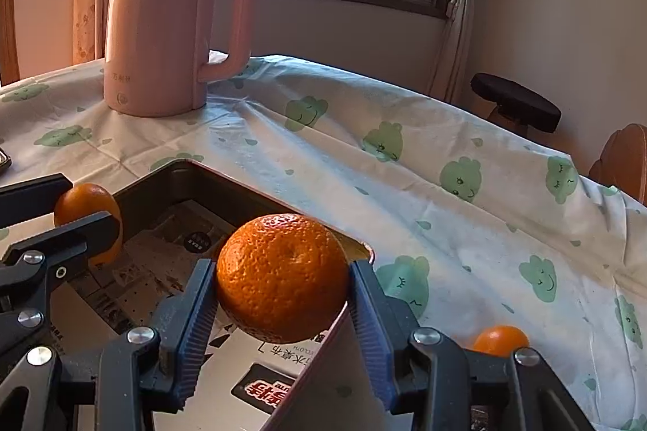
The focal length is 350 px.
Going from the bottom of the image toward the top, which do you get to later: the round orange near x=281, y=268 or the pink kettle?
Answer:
the pink kettle
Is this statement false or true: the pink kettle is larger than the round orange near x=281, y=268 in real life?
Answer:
true
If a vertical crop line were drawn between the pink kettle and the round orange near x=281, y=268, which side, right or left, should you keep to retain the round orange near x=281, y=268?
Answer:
right
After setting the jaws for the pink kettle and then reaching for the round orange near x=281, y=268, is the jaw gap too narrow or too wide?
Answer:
too wide
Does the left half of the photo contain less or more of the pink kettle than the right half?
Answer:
more
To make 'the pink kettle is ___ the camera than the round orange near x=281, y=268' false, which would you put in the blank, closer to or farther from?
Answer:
closer to
